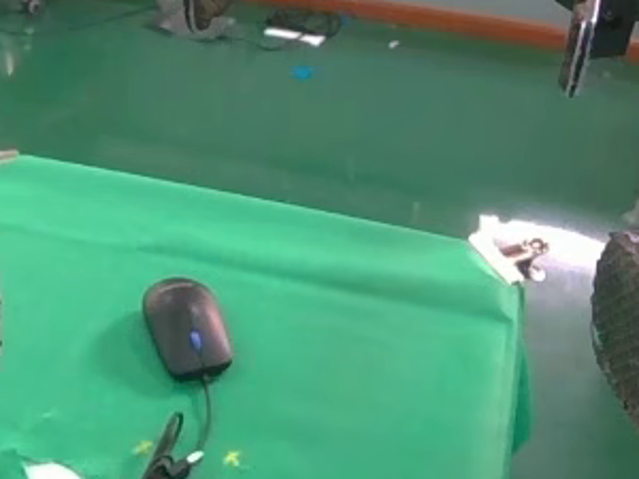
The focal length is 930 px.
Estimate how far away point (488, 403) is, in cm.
70.4
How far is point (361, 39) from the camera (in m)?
3.078
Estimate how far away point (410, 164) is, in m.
2.394
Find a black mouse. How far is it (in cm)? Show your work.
Pixel: (190, 326)
Opposite edges: (153, 343), (222, 315)
Apparent size = √((222 - 153)² + (343 - 315)²) = 74 px
Actual size ≈ 5.8 cm
Depth = focal length · actual size / apparent size = 930 · 5.8 / 74 = 72.9 cm
